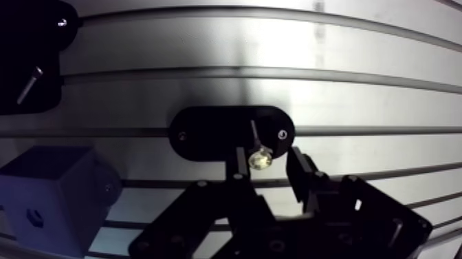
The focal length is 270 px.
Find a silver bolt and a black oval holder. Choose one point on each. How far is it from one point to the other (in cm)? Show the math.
Silver bolt: pixel (282, 133), depth: about 21.5 cm
Black oval holder: pixel (210, 129), depth: about 21.2 cm
Gap in the image plane: about 5.9 cm
Depth gap = 21.5 - 21.2 = 0.3 cm
Total distance = sqrt(gap in the image plane^2 + depth gap^2) = sqrt(5.9^2 + 0.3^2) = 5.9 cm
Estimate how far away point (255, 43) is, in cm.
20.2
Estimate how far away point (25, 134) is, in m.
0.223
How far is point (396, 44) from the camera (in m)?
0.202
